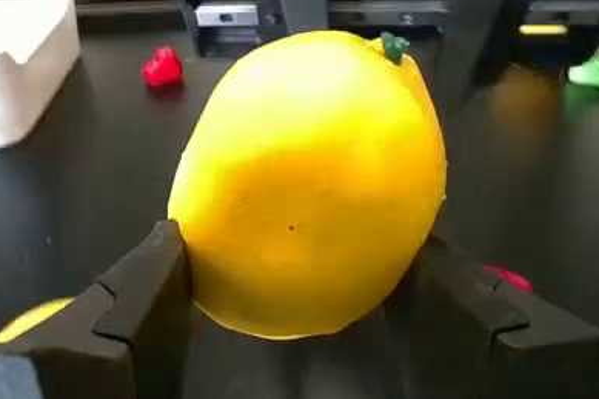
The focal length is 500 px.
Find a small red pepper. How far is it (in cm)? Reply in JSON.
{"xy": [163, 68], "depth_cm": 44.6}
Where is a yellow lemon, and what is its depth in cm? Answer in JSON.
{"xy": [310, 182], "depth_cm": 7.7}
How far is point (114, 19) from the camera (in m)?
0.559
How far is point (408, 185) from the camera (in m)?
0.078
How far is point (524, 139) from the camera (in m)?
0.367
